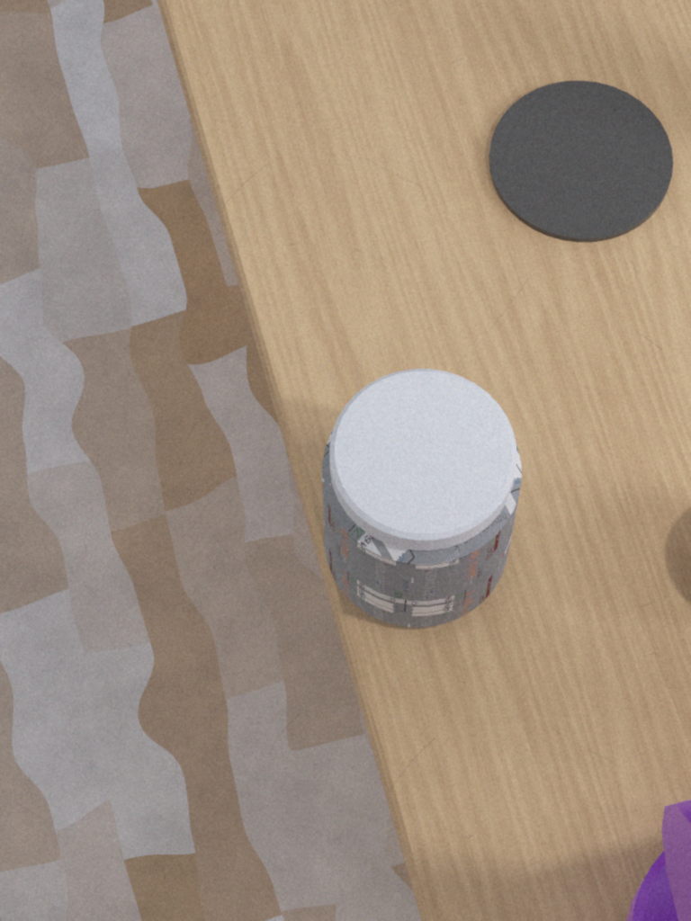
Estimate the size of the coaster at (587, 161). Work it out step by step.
Physical span ≈ 8.6 cm
Edges: (490, 149), (671, 173)
Span in the image = √((671 − 490)² + (173 − 149)²) = 183 px
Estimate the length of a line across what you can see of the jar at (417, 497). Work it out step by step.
Physical span ≈ 7.8 cm
Edges: (323, 497), (517, 497)
Span in the image = 517 − 323 = 194 px
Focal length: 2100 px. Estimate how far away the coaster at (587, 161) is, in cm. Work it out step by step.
Depth = focal length × physical span ÷ span in the image = 2100 × 8.6 ÷ 183 = 98.7 cm
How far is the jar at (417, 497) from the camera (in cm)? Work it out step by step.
Depth = focal length × physical span ÷ span in the image = 2100 × 7.8 ÷ 194 = 84.4 cm
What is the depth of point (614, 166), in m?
0.996
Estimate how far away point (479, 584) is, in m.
0.879
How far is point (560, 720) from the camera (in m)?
0.892
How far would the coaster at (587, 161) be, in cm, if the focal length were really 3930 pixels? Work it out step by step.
Depth = focal length × physical span ÷ span in the image = 3930 × 8.6 ÷ 183 = 184.7 cm
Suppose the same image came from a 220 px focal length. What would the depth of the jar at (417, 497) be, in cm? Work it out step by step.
Depth = focal length × physical span ÷ span in the image = 220 × 7.8 ÷ 194 = 8.8 cm
